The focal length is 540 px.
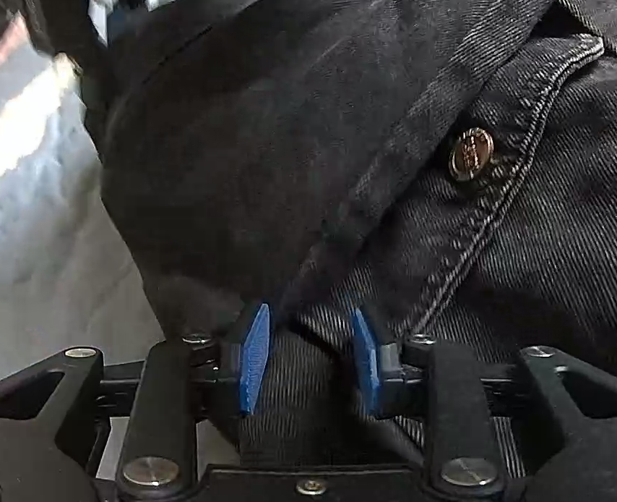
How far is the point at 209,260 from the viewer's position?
18.7cm

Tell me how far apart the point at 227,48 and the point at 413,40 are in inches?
3.34

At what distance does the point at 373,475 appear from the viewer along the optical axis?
6.5cm

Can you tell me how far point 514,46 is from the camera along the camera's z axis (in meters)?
0.165

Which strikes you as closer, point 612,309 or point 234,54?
point 612,309

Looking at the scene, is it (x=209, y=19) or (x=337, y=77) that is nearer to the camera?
(x=337, y=77)

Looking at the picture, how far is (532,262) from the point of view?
13.3cm

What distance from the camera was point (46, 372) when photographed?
88mm

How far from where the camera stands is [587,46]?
151 mm

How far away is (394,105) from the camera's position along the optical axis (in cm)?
17.7

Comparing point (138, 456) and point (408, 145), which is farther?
point (408, 145)

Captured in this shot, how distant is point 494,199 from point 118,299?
0.181m

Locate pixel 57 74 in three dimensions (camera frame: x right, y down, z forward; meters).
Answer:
(-0.287, -0.193, 0.544)

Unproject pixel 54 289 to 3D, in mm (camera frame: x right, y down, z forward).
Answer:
(-149, 26, 294)

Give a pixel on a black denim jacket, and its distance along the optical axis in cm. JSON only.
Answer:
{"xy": [550, 179], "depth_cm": 13.8}

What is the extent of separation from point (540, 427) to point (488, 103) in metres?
0.114

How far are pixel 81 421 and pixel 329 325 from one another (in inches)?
3.49

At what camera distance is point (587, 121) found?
0.138m
